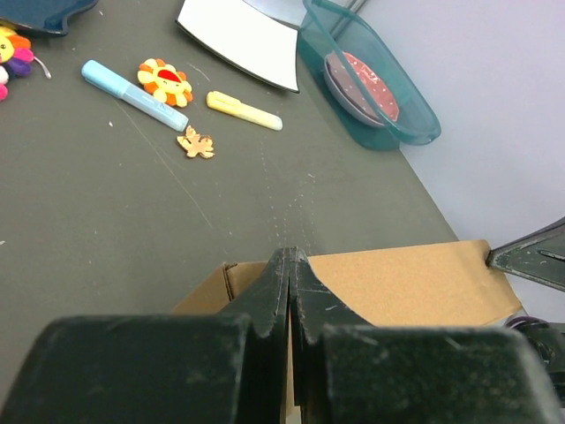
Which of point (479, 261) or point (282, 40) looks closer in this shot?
point (479, 261)

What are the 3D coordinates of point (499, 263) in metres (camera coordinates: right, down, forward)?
(0.171, 0.041, 0.276)

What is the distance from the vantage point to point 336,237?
480mm

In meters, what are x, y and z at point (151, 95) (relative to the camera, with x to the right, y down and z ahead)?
(-0.160, -0.137, 0.403)

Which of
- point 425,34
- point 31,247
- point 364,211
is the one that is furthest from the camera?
point 425,34

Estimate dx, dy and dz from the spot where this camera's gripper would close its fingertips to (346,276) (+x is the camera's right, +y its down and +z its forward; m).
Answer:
(0.029, 0.014, 0.027)

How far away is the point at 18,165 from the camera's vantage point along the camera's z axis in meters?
0.29

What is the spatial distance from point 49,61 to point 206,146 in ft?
0.59

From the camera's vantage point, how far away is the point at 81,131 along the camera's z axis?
337 mm

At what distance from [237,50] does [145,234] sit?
1.183 feet

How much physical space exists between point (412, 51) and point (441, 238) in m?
0.43

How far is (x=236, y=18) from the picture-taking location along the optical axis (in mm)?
595

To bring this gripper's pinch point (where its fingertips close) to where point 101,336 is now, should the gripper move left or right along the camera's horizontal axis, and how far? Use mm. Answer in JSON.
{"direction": "left", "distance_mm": 19}

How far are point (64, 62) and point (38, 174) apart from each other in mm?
149

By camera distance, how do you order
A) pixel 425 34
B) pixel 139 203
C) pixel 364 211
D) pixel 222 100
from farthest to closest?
pixel 425 34 > pixel 364 211 > pixel 222 100 > pixel 139 203

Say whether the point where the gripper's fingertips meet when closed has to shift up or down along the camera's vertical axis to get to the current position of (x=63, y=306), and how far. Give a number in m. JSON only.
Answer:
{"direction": "down", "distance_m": 0.052}

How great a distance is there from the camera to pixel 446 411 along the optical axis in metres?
0.03

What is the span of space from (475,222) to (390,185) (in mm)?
227

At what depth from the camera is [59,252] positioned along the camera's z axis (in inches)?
10.78

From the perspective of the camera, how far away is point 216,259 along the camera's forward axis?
354 millimetres

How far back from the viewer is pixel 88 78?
14.26 inches

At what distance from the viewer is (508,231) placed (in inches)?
26.82

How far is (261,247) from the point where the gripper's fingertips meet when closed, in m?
0.25

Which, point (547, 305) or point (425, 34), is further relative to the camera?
point (425, 34)

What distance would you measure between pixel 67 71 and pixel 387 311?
0.39 m

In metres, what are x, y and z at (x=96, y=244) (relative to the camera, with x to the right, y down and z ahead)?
(-0.163, 0.027, 0.293)
